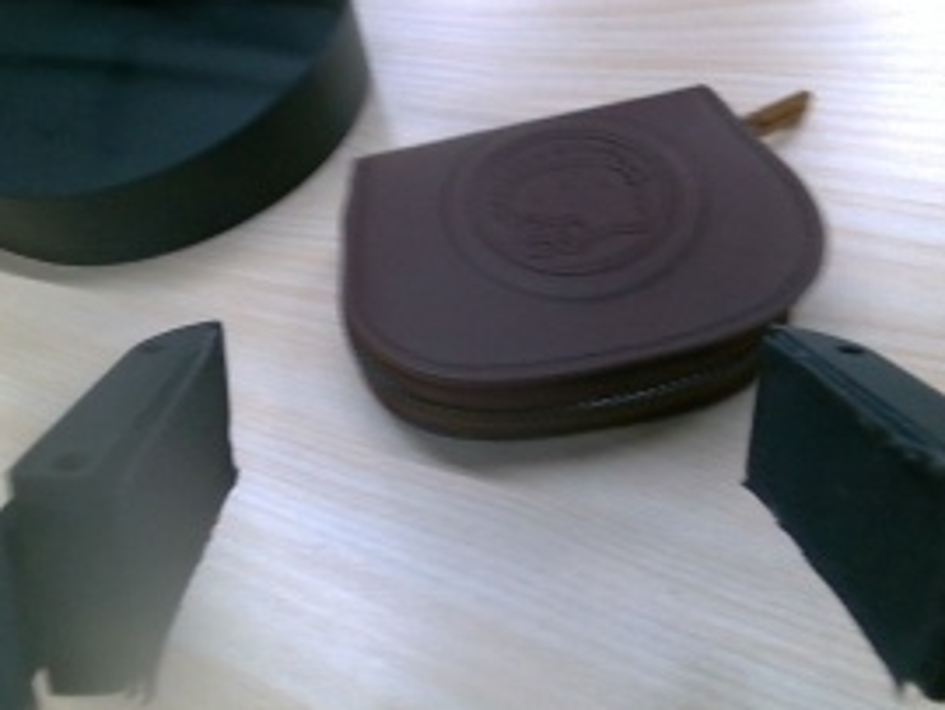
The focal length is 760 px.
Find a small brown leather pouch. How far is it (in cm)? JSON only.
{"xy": [586, 246], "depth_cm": 16.9}
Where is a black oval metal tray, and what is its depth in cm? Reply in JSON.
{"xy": [64, 85], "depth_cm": 30.4}
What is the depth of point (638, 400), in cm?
16.0
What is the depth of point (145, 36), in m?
0.317
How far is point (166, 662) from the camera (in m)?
0.155
